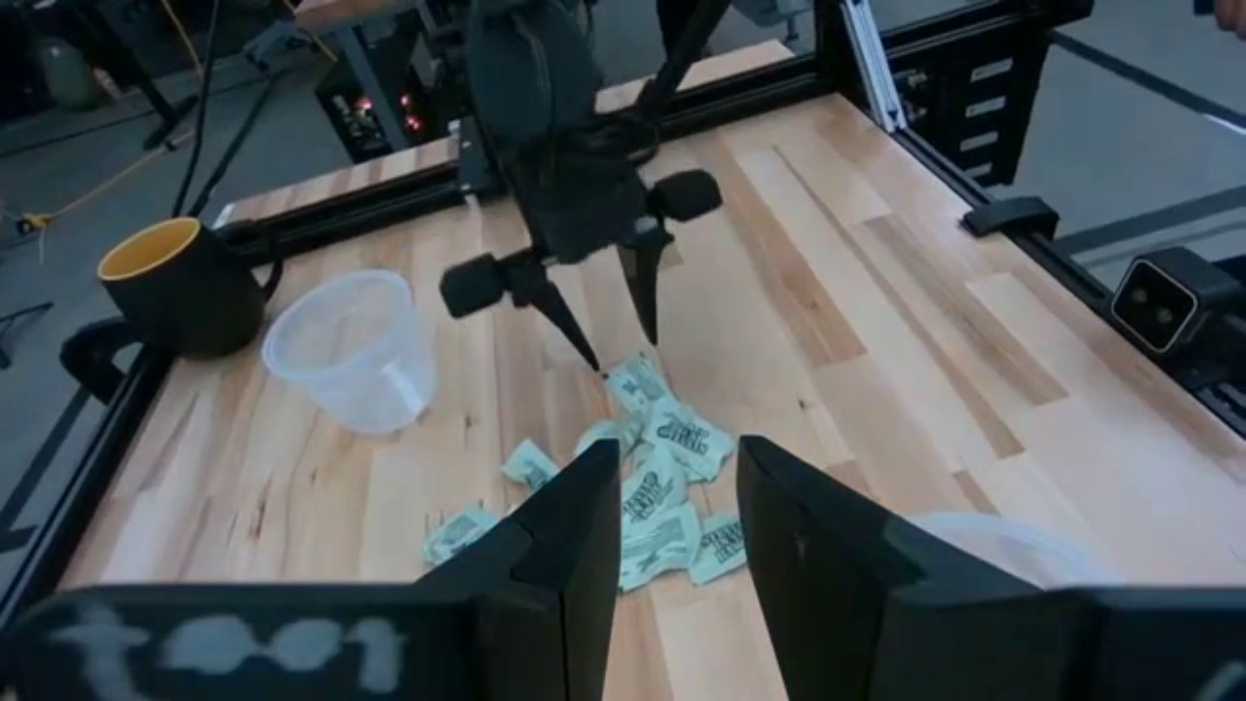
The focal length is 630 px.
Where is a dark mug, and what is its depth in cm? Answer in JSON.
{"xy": [187, 295], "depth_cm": 52.8}
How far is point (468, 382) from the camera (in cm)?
48.7
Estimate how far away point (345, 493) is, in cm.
43.5
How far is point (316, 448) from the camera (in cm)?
47.2
